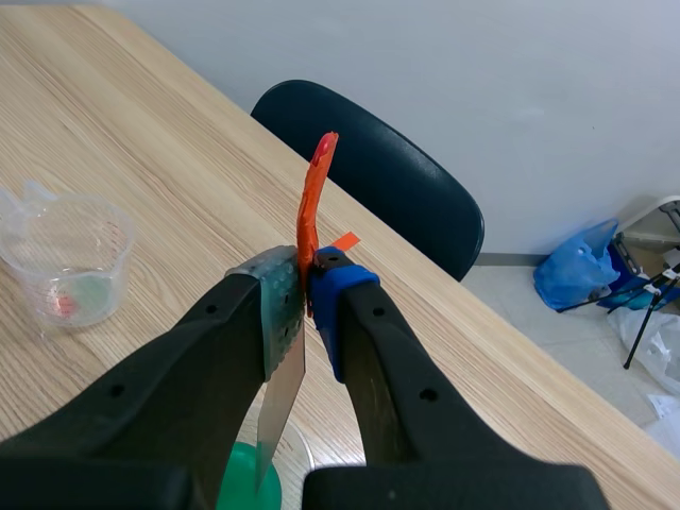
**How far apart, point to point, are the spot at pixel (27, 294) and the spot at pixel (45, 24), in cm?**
Close to 52.5 centimeters.

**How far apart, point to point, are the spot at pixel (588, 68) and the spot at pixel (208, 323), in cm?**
Close to 135.5 centimeters.

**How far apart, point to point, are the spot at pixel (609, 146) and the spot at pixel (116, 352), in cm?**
Close to 157.2 centimeters.

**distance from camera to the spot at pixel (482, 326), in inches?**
Roughly 21.2 inches.

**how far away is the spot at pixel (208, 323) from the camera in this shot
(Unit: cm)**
Close to 8.3 centimeters.

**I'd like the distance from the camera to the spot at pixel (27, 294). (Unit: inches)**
It's about 14.4 inches away.

